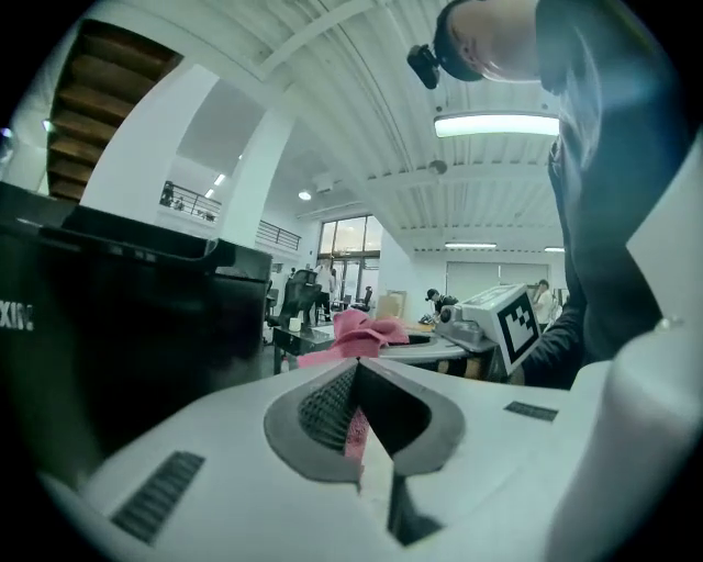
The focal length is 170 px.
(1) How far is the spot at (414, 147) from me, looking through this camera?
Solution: approx. 1.64 meters
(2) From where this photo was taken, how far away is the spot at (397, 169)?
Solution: approx. 2.07 meters
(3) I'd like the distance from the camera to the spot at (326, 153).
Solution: approx. 1.62 meters
